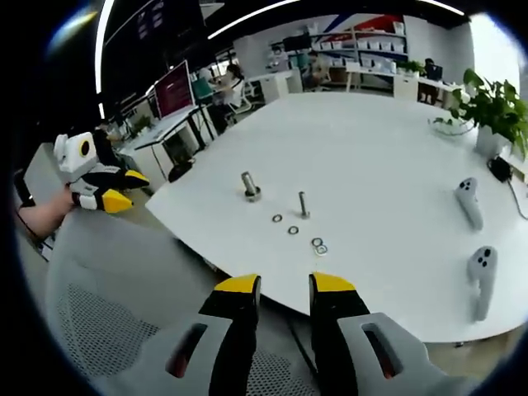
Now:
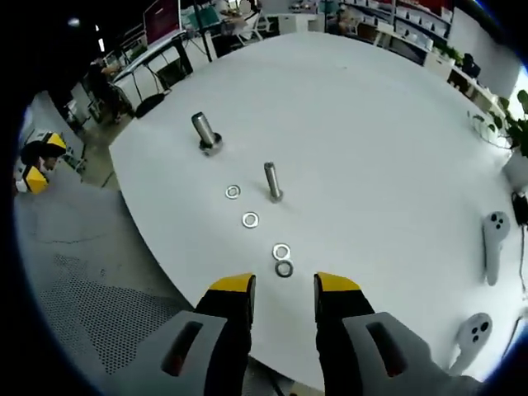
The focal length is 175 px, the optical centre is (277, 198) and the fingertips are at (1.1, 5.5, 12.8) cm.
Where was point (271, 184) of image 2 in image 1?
[303, 207]
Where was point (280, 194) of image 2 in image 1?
[308, 213]
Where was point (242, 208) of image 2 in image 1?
[286, 225]
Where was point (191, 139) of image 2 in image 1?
[235, 192]
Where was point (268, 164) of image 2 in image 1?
[301, 192]
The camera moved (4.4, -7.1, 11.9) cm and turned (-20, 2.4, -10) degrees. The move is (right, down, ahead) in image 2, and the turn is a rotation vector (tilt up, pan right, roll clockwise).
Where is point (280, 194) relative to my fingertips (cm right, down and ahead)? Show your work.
Same point in image 1: (308, 213)
Lens distortion: small
With the camera's turn undone = (308, 213) rotated by (20, -2.4, 10) degrees = (303, 156)
Parallax in y = 156 - 194 = -38 px
Pixels from centre = 156 - 198 = -42 px
Depth = (focal length * move down - pixels from centre * move ahead) / parallax = (175 * (-7.1) - (-42) * 11.9) / (-38) = (-1242.5 - (-499.8)) / (-38) = -742.7 / (-38) = 19.5 cm
Right of the camera = (x - centre x) * depth / focal length = (280 - 277) * 19.5 / 175 = 0.3 cm
Down from the camera = (y - centre y) * depth / focal length = (194 - 198) * 19.5 / 175 = -0.4 cm
Offset = (right, down, depth) - fingertips = (0.3, -0.4, 19.5) - (1.1, 5.5, 12.8) = (-0.8, -5.9, 6.7) cm
Between the fingers? no
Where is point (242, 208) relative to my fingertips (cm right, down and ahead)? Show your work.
Same point in image 1: (286, 225)
Lens distortion: small
With the camera's turn undone = (286, 225) rotated by (20, -2.4, 10) degrees = (279, 164)
Parallax in y = 164 - 208 = -44 px
Pixels from centre = 164 - 198 = -34 px
Depth = (focal length * move down - pixels from centre * move ahead) / parallax = (175 * (-7.1) - (-34) * 11.9) / (-44) = (-1242.5 - (-404.6)) / (-44) = -837.9 / (-44) = 19.0 cm
Right of the camera = (x - centre x) * depth / focal length = (242 - 277) * 19.0 / 175 = -3.8 cm
Down from the camera = (y - centre y) * depth / focal length = (208 - 198) * 19.0 / 175 = 1.1 cm
Offset = (right, down, depth) - fingertips = (-3.8, 1.1, 19.0) - (1.1, 5.5, 12.8) = (-4.9, -4.4, 6.2) cm
Between the fingers? no
